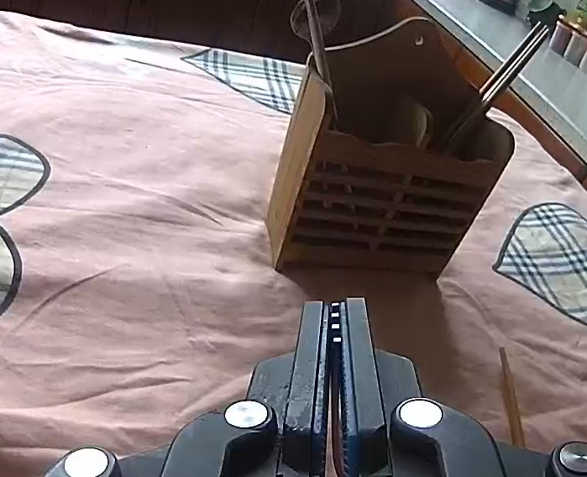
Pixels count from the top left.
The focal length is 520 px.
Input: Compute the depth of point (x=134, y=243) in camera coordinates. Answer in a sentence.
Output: The distance from the camera to point (x=134, y=243) is 34.9 cm.
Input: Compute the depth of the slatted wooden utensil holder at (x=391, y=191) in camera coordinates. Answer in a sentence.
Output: The distance from the camera to the slatted wooden utensil holder at (x=391, y=191) is 34.7 cm.
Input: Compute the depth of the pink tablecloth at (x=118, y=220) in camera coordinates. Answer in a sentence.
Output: The distance from the camera to the pink tablecloth at (x=118, y=220) is 35.9 cm.
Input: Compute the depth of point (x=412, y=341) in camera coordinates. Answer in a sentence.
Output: The distance from the camera to point (x=412, y=341) is 35.4 cm.
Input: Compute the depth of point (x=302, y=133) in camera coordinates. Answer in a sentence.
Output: The distance from the camera to point (x=302, y=133) is 34.0 cm.
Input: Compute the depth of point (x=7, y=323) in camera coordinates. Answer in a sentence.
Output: The distance from the camera to point (x=7, y=323) is 26.8 cm.
